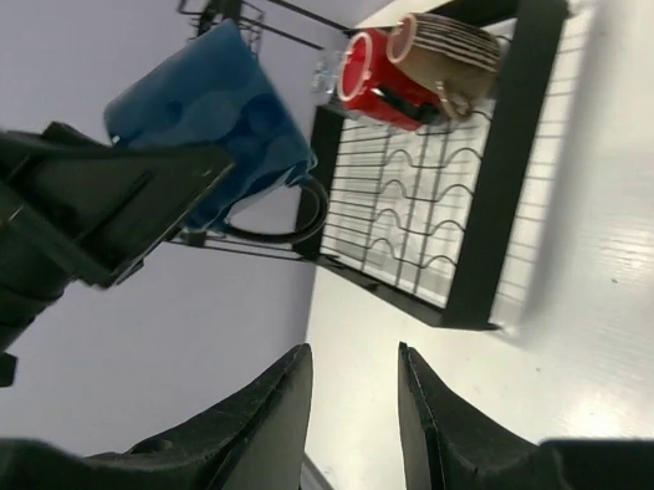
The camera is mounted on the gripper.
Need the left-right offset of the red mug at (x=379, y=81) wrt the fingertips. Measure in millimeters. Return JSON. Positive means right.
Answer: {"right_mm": 11}
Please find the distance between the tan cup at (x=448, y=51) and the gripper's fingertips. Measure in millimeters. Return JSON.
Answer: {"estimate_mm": 359}
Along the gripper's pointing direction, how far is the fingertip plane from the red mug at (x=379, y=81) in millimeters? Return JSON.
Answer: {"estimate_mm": 386}
